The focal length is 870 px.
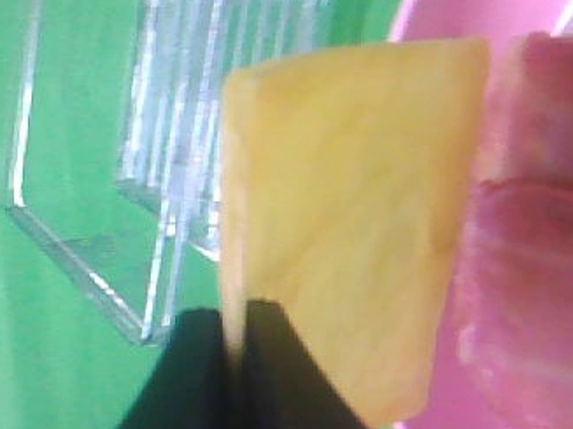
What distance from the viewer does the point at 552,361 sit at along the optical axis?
6.71 inches

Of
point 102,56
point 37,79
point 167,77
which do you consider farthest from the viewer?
point 37,79

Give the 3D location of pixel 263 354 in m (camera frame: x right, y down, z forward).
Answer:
(-0.003, 0.016, 0.102)

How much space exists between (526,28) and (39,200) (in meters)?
0.232

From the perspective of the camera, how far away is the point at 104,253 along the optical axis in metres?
0.318

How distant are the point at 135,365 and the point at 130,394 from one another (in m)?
0.014

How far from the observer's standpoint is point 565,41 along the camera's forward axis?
6.58 inches

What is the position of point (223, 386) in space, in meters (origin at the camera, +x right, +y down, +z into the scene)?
(-0.007, 0.020, 0.103)

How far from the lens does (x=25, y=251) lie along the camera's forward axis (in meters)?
0.460

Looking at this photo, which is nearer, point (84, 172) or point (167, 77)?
point (167, 77)

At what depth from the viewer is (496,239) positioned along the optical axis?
179mm

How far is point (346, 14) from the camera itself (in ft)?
0.840

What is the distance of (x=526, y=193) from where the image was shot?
17.3 centimetres

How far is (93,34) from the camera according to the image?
1.250 feet

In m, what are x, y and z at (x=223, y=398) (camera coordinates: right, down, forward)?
(-0.007, 0.021, 0.103)

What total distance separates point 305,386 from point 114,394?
0.303m

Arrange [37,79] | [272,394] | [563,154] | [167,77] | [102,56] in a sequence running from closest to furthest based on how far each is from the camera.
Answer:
[272,394] → [563,154] → [167,77] → [102,56] → [37,79]

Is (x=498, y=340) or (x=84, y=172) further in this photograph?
(x=84, y=172)

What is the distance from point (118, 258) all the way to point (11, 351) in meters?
0.198

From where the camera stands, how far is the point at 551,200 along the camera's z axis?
0.169 meters

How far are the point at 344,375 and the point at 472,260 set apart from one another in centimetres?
4.6

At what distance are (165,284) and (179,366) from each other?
16.7cm
